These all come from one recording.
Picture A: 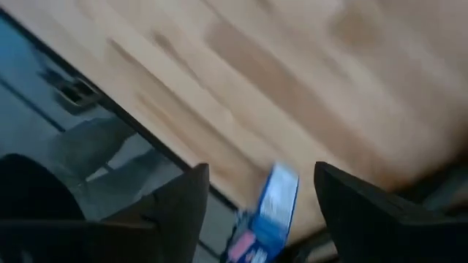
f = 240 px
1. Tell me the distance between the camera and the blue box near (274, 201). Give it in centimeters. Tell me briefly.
28.5 centimetres.
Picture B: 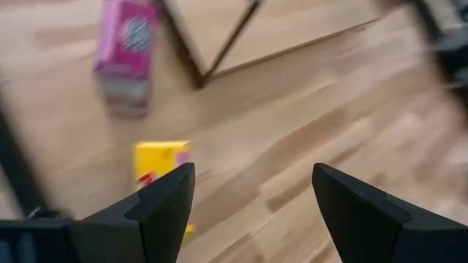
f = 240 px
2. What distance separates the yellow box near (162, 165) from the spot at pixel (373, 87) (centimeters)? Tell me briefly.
Estimated: 47.3 centimetres.
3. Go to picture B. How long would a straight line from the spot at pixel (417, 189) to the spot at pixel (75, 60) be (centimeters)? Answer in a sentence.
It's about 62.5 centimetres.
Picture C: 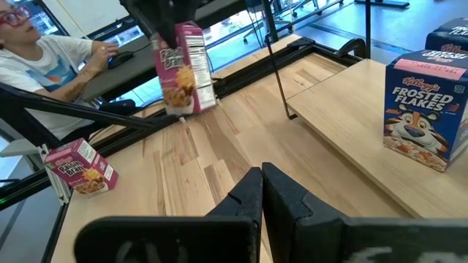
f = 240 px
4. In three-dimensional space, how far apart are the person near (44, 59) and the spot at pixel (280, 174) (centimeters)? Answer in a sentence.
It's about 141.4 centimetres.
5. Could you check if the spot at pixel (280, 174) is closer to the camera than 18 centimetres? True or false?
true
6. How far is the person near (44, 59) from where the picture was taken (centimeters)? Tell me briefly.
Roughly 109.9 centimetres.
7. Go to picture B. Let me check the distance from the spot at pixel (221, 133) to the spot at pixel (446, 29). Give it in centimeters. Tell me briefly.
Straight line: 70.4 centimetres.
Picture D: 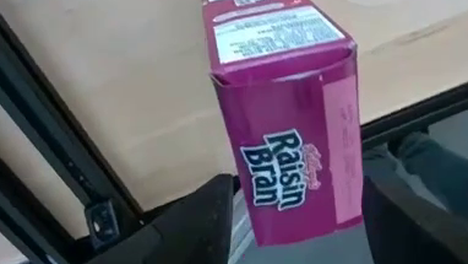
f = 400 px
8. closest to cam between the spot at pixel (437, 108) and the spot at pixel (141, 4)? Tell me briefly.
The spot at pixel (141, 4).
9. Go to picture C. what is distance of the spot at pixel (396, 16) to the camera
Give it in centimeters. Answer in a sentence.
It's roughly 243.7 centimetres from the lens.
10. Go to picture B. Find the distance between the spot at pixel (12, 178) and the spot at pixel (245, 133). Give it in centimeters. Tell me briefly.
Roughly 26.5 centimetres in a straight line.
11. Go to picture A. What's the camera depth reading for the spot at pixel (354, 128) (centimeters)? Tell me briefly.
28.2 centimetres or so.
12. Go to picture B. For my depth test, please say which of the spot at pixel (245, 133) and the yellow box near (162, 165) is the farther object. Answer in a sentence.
The spot at pixel (245, 133) sits farther back.
